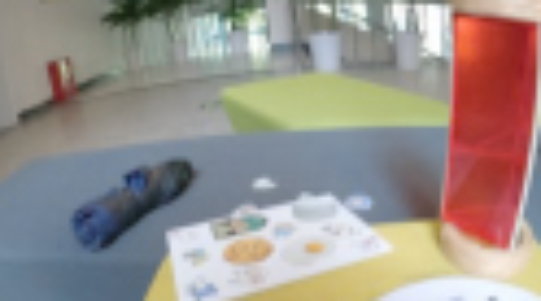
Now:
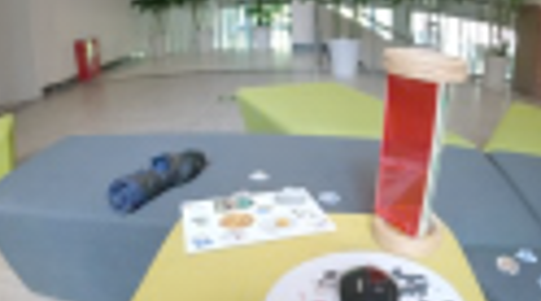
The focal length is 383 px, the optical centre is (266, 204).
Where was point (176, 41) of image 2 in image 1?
[151, 53]
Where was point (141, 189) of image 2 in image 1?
[114, 217]
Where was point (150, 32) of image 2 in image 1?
[124, 47]
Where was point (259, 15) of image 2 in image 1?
[233, 19]
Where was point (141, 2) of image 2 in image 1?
[112, 17]
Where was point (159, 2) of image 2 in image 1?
[130, 15]
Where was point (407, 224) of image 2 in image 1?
[498, 232]
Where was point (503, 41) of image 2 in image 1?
hidden
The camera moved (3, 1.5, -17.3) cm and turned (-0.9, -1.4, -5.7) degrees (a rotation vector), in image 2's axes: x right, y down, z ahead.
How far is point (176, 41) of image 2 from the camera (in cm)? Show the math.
Match in image 1: (151, 53)
Lens distortion: too large to triangulate
Estimated depth ≈ 619.4 cm
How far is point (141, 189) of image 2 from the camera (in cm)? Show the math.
Match in image 1: (114, 217)
Lens distortion: too large to triangulate
Estimated depth ≈ 69.0 cm
